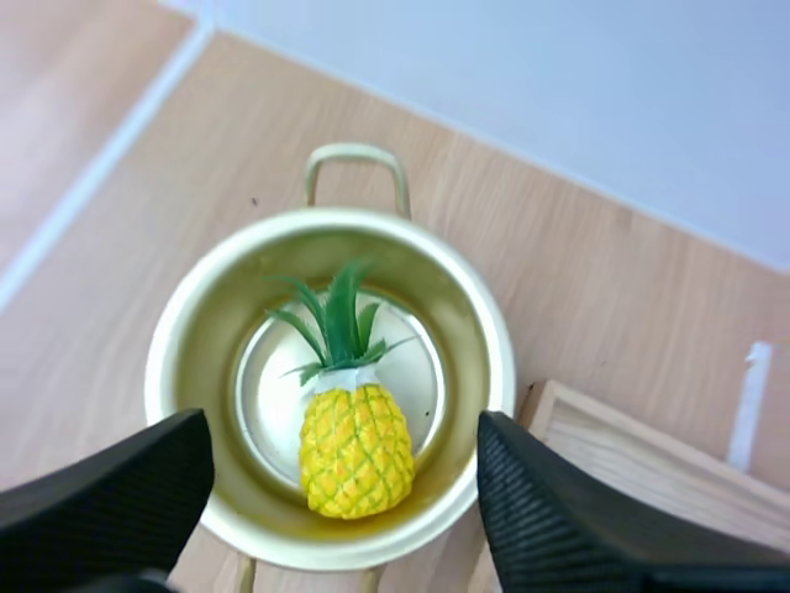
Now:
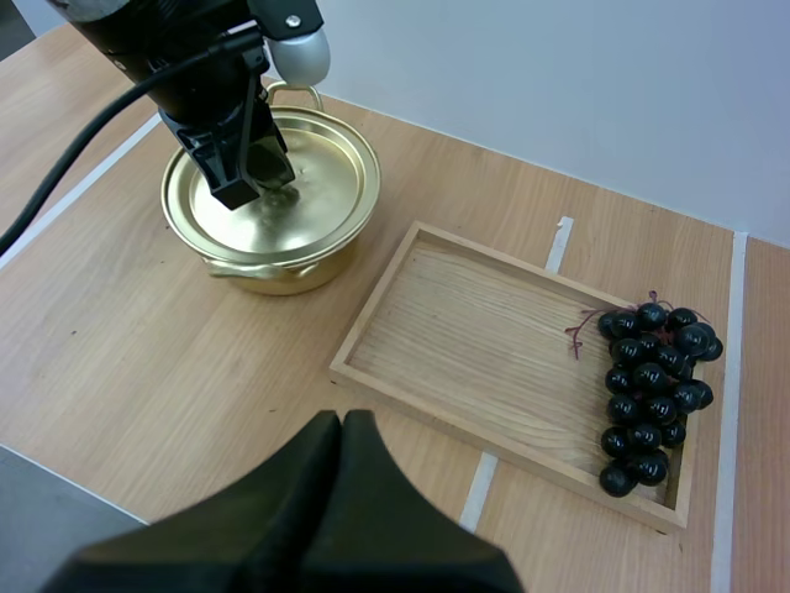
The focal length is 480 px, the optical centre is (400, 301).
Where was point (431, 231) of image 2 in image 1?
[574, 402]
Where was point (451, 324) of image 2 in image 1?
hidden
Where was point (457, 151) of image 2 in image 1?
[593, 216]
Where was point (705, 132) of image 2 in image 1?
out of view
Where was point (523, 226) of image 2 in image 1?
[698, 362]
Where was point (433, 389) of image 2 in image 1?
out of view
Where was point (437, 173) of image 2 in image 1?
[565, 259]
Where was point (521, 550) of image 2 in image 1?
out of view
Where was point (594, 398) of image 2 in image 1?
out of view
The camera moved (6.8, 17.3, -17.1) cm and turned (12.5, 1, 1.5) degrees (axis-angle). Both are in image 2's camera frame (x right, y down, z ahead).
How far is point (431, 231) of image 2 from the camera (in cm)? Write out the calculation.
Same point in image 1: (574, 402)
Lens distortion: small
With the camera's turn undone = (574, 402) rotated by (-12.5, -1, -1.5) degrees = (581, 512)
Shift in y = 512 − 231 = 281 px
Pixels from centre = 512 − 301 = 211 px
Depth = (focal length × move down − pixels from centre × move ahead) ÷ shift = (480 × 17.3 − 211 × (-17.1)) ÷ 281 = (8304 − (-3608.1)) ÷ 281 = 11912.1 ÷ 281 = 42.4 cm
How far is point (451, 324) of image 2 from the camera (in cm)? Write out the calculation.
Same point in image 1: hidden, so can't triangulate
Depth by eye ≈ 39.6 cm
